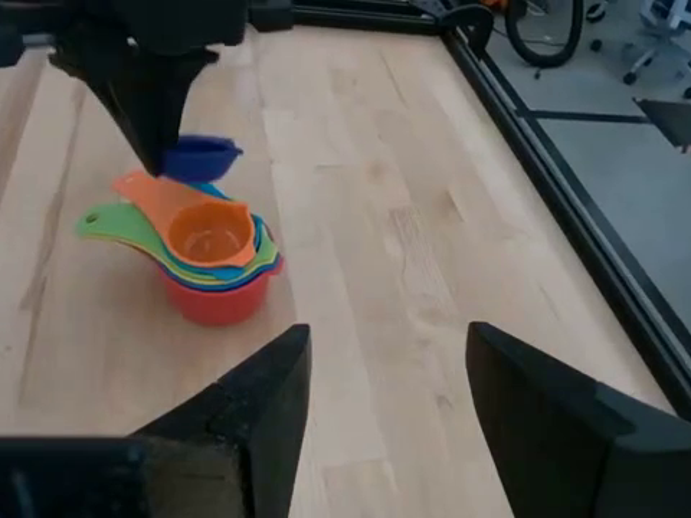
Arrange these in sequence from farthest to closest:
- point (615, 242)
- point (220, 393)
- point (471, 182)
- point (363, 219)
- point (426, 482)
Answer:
point (615, 242) > point (471, 182) > point (363, 219) > point (426, 482) > point (220, 393)

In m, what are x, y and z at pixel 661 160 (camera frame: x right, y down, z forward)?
(1.620, -0.505, 2.363)

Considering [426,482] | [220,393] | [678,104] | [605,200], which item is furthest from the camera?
[678,104]

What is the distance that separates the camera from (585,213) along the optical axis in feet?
1.64

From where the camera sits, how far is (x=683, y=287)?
71.16 inches

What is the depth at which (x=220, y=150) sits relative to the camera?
0.956ft

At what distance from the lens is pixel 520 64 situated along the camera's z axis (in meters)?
2.74

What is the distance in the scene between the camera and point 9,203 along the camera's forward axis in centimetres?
38.3

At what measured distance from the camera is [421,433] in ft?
1.08

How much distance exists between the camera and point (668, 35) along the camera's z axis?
277.1 cm

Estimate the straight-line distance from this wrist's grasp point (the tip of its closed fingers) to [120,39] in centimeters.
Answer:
20.6

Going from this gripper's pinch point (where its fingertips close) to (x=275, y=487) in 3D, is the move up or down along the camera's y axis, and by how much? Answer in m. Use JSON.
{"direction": "down", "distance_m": 0.018}

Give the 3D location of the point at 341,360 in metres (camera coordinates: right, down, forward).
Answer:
(-0.003, 0.078, 0.353)

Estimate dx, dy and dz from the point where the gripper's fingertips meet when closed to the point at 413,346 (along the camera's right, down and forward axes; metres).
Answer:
(0.046, 0.052, 0.265)

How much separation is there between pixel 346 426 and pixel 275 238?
17.7 centimetres

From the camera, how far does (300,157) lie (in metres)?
0.49

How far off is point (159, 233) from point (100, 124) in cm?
22.9

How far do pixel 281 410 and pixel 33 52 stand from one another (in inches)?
24.23

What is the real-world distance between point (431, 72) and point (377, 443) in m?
0.53

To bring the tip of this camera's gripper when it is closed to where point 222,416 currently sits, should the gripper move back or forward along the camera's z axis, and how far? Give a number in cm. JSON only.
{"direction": "back", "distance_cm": 4.8}

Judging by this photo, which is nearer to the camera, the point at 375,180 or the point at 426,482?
the point at 426,482

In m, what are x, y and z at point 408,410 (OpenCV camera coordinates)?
(0.046, 0.112, 0.339)

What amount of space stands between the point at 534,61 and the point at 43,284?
3014mm

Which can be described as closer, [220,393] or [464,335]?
[220,393]

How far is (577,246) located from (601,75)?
115.83 inches

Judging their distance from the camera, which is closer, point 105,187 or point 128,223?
point 128,223

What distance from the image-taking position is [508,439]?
8.3 cm
